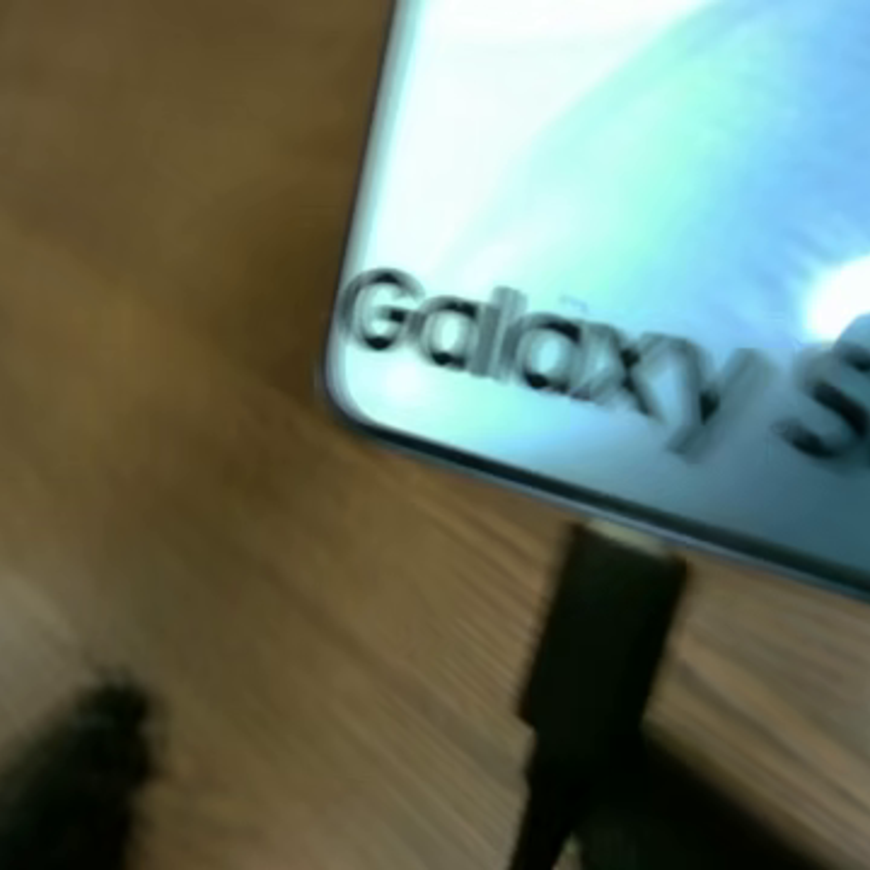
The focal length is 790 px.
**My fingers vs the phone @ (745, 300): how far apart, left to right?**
3.1 cm to the right

